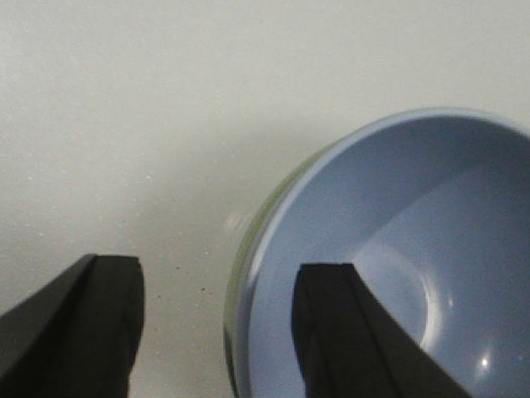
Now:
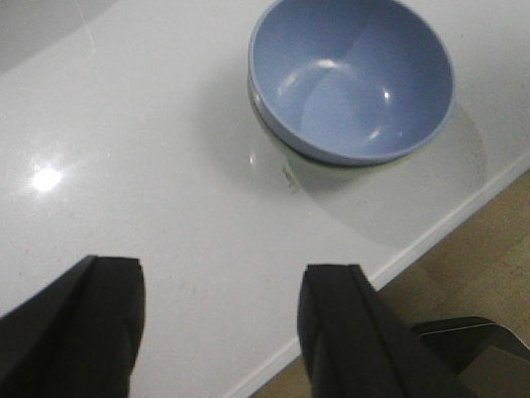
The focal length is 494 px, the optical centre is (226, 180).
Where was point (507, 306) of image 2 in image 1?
hidden
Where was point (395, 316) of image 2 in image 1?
on the gripper
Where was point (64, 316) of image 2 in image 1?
on the gripper
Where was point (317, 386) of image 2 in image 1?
on the gripper
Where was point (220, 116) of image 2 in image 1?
[160, 283]
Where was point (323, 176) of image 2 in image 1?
out of view
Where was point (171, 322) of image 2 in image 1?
out of view
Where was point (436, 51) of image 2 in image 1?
out of view
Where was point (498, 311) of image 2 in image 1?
hidden
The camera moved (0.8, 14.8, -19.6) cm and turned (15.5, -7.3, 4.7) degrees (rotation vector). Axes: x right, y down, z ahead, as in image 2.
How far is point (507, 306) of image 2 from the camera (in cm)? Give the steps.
In image 1: hidden, so can't triangulate
Estimated depth ~ 104.2 cm
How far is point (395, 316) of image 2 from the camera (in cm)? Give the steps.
In image 1: it moves with the camera, so can't triangulate
Estimated depth ~ 9.3 cm
